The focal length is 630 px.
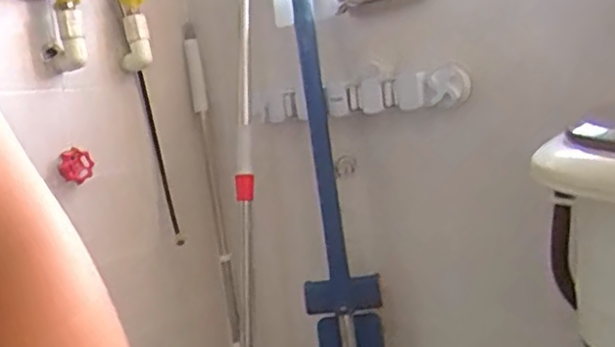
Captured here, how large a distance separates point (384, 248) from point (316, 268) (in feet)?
0.411

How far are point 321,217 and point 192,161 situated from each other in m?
0.335

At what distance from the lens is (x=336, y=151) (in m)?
1.077

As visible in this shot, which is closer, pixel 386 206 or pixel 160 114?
pixel 386 206

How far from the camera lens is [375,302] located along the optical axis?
3.285 feet

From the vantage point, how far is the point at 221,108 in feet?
3.846

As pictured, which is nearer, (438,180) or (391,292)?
(438,180)

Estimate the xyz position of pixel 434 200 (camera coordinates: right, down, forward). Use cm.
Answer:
(19.1, 4.1, 95.4)

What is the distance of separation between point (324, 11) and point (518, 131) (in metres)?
0.415

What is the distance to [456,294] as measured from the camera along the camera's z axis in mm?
968

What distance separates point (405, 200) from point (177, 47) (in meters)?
0.542

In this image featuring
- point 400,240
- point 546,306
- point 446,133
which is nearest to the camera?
point 546,306

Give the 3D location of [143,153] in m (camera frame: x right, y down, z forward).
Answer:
(-0.301, -0.037, 1.158)

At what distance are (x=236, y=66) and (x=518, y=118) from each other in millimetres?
495

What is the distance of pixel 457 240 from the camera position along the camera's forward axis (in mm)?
928

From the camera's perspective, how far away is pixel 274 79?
3.592 ft

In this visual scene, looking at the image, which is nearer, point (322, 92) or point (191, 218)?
point (322, 92)

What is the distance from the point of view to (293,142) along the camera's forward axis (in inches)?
42.77

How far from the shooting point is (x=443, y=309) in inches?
39.42

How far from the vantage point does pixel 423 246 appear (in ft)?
3.298

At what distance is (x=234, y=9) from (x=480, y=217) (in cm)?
55.3

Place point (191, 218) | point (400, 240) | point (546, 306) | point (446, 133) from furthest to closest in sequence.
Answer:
point (191, 218), point (400, 240), point (446, 133), point (546, 306)

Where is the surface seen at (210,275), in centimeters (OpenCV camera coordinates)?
(-18.7, 19.7, 121.4)
